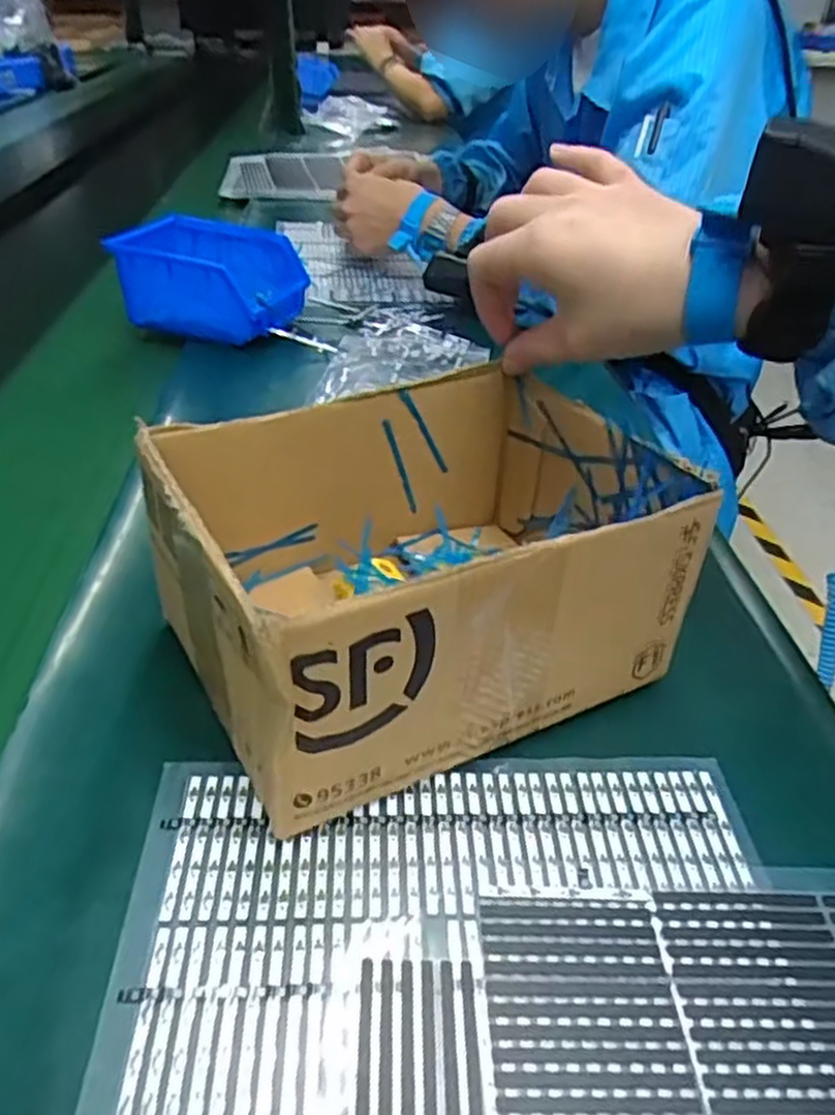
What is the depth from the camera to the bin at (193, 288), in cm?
69.3
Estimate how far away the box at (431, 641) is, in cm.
35.3
